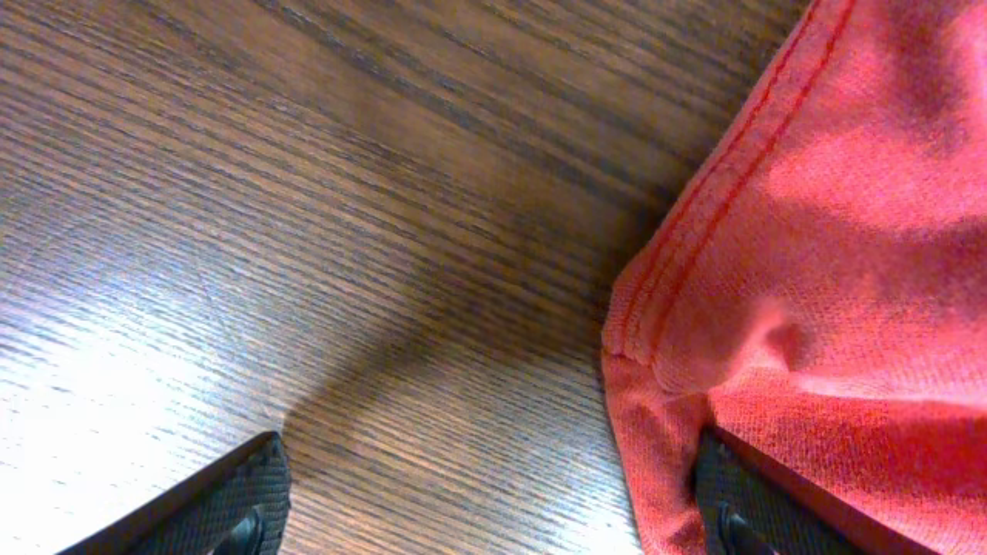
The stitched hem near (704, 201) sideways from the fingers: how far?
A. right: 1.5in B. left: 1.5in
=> A.
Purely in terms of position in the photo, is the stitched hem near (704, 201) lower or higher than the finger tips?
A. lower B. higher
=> B.
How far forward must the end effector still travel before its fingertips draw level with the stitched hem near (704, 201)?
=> 0.6in
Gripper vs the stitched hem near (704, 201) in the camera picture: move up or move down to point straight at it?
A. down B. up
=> B.
